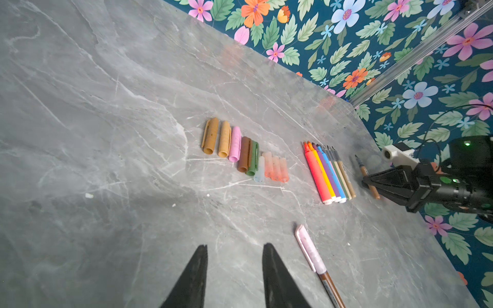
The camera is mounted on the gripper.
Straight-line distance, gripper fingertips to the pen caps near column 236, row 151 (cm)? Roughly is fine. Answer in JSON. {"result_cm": 16}
